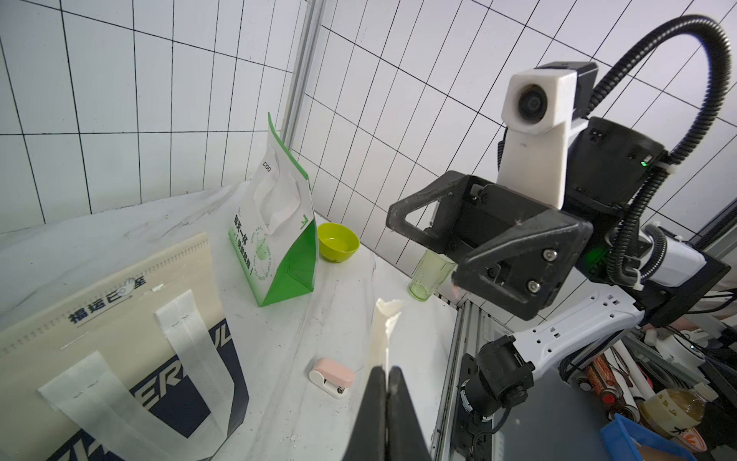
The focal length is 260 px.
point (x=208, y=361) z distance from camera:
22.4 centimeters.
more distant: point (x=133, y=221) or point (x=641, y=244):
Point (x=133, y=221).
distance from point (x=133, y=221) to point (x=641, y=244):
78.1 centimeters.
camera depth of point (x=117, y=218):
47.5 centimeters.
